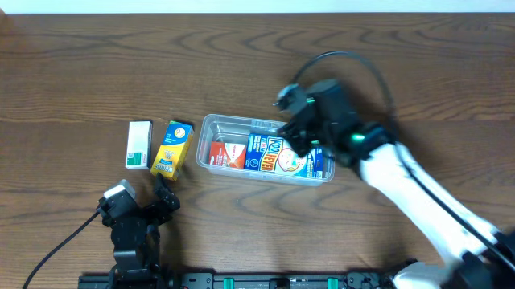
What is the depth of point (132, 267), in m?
0.599
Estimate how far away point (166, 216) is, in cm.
72.8
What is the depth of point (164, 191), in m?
0.715
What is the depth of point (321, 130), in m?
0.659
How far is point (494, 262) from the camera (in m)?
0.477
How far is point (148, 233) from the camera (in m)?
0.608
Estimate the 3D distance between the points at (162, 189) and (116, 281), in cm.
17.9
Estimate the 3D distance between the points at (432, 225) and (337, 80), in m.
0.270
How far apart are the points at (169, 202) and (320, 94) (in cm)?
36.7
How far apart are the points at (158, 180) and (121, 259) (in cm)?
19.9
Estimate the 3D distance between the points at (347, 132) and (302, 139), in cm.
12.3
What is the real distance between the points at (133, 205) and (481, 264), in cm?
57.5
